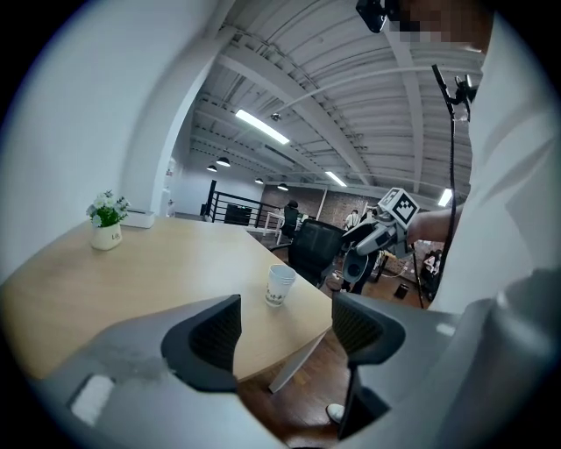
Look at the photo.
Query: please estimate depth for the spot at (x=379, y=146)
Measure in feet.
Result: 8 ft.
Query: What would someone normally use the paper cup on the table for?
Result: It is normally used for holding a drink.
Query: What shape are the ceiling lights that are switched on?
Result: Long and straight, like bars
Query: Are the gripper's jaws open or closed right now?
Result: They are open.
